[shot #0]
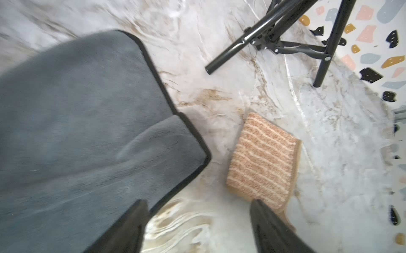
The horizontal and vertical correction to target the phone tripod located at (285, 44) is 6.9 inches to the right and 3.8 inches up.
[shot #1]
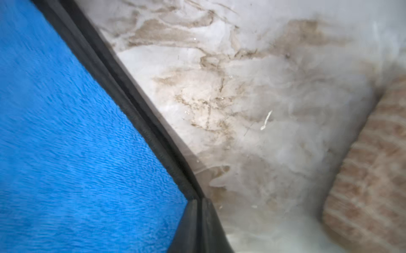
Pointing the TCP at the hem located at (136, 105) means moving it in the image up.
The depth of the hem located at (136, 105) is 4.3 inches.
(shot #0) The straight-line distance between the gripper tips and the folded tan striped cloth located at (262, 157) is 6.8 inches.
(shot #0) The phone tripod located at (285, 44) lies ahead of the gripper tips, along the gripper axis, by 10.7 inches.
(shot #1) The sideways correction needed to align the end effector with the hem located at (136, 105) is 2.0 inches to the left.
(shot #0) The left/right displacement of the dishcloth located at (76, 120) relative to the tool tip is 6.3 inches to the left.
